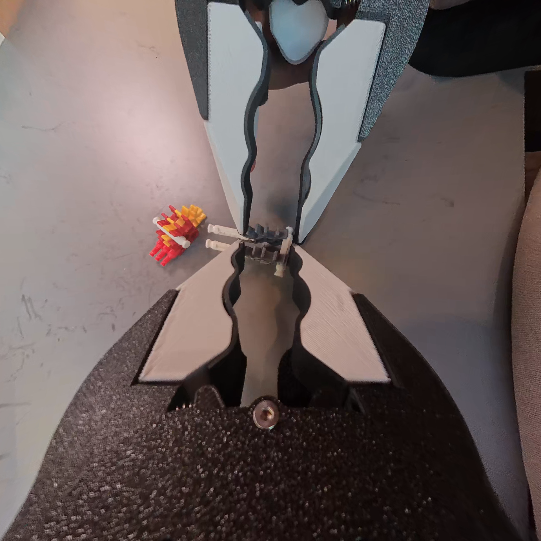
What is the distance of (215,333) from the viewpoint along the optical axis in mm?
77

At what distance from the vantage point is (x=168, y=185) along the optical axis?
7.56 inches

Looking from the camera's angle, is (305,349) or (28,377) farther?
(28,377)

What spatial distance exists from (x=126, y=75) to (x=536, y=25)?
0.37m

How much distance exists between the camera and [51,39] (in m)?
0.26

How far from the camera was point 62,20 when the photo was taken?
264mm

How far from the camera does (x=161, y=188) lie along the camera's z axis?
0.19m

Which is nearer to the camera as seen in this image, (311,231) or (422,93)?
(311,231)

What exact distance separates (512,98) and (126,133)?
337mm

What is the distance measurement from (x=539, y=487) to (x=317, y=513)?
158mm

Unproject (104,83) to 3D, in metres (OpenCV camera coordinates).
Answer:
(-0.168, -0.190, 0.231)

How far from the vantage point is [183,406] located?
6.2 cm

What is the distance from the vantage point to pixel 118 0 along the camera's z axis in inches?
10.52

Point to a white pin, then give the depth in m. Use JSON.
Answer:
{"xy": [285, 248], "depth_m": 0.146}

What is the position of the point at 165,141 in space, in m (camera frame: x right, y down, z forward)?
(-0.095, -0.116, 0.205)

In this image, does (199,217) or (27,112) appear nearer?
(199,217)

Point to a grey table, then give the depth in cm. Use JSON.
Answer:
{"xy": [88, 146], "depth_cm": 21.0}

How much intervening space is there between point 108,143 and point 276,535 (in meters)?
0.28

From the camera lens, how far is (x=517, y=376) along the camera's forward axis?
129mm
